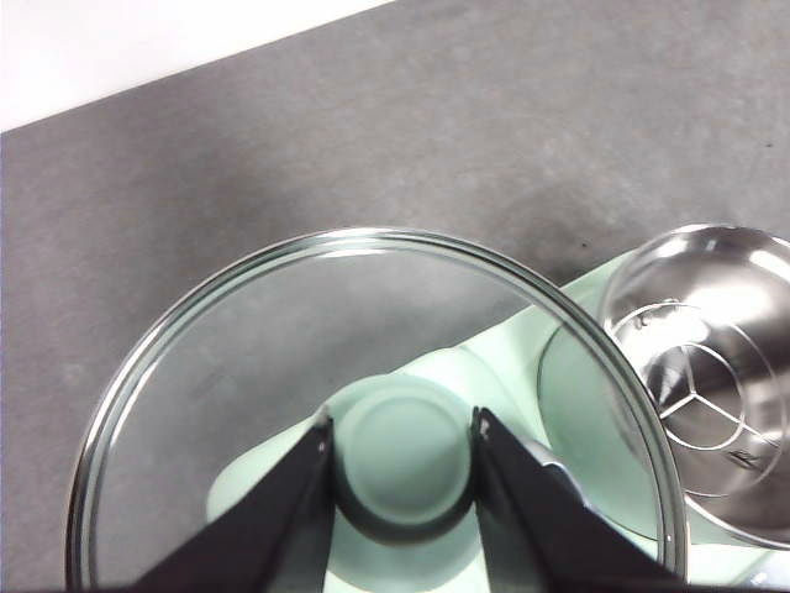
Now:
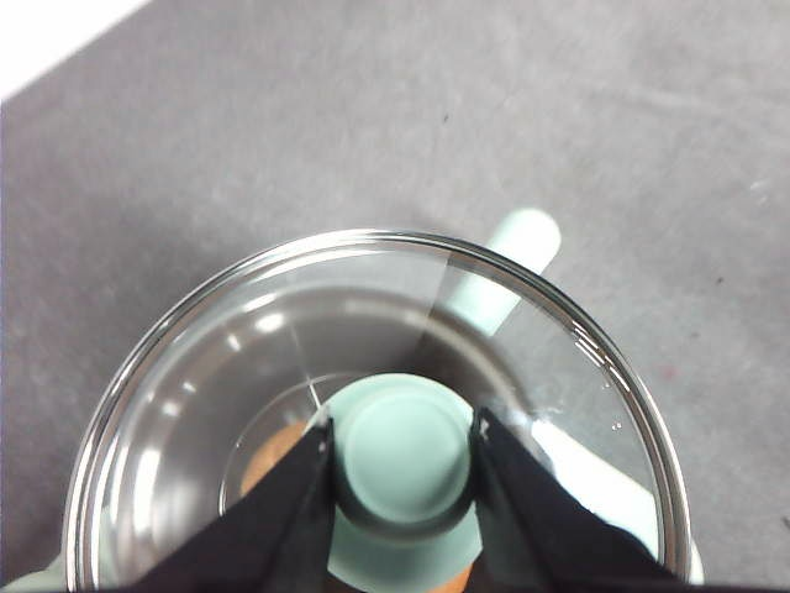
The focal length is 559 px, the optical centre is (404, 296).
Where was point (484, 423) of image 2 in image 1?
on the gripper
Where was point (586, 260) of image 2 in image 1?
out of view
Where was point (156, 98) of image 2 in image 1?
[537, 36]
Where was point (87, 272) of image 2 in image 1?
[457, 155]
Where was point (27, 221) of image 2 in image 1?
[420, 97]
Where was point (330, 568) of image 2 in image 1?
moved
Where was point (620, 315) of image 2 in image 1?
out of view
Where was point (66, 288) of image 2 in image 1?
[440, 161]
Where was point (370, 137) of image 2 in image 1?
[702, 135]
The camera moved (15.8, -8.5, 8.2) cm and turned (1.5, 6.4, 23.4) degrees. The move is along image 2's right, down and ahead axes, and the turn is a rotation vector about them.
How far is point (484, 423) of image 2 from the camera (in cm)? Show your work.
Match in image 1: it moves with the camera, so can't triangulate
Estimated depth ≈ 11.2 cm
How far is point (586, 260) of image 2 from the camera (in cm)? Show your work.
Match in image 1: out of view, so can't triangulate
Estimated depth ≈ 40.9 cm
